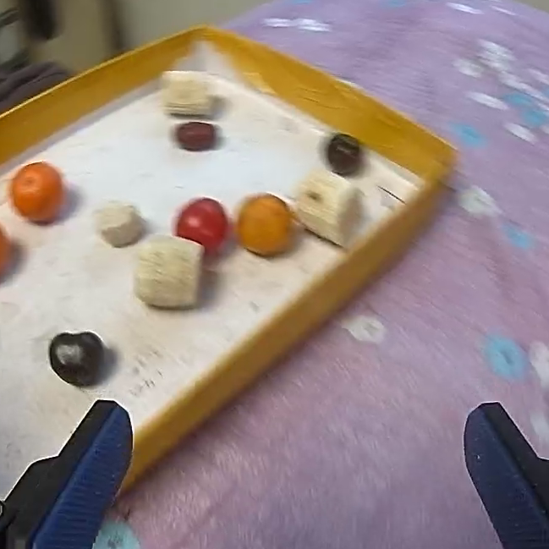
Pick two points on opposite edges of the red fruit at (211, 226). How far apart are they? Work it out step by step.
Physical size: about 2.7 cm
Endpoints: (182, 210), (227, 235)
Size in the image = sqrt((227 - 182)^2 + (235 - 210)^2) = 51 px
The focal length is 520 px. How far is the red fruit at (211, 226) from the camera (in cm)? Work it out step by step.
Depth = focal length * physical size / size in the image = 520 * 2.7 / 51 = 27.5 cm
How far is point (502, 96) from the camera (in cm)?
40.3
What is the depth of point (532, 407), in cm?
22.0
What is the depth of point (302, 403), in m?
0.225
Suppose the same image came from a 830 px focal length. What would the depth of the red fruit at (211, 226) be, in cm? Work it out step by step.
Depth = focal length * physical size / size in the image = 830 * 2.7 / 51 = 43.9 cm
